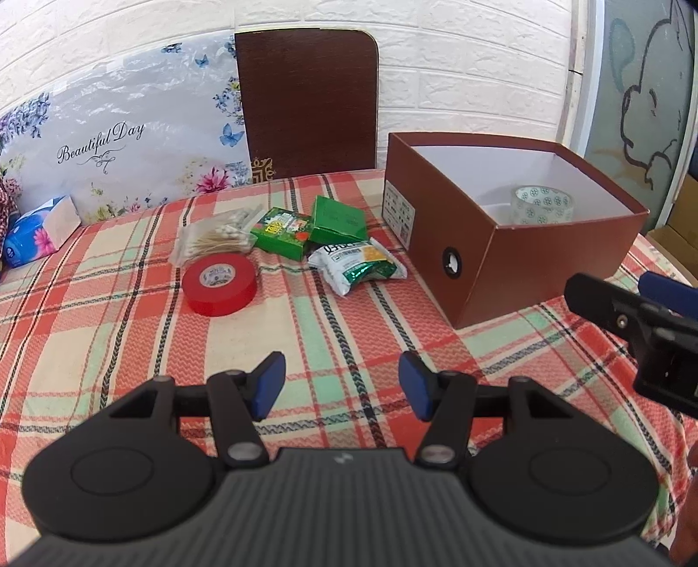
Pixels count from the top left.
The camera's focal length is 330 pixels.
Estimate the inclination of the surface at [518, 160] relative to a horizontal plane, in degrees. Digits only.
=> 88
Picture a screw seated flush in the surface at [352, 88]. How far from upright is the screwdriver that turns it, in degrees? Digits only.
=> 85
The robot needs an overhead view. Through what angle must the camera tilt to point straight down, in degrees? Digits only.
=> 47
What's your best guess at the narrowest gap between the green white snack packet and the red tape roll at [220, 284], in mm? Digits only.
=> 51
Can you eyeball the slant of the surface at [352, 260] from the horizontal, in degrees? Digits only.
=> 3
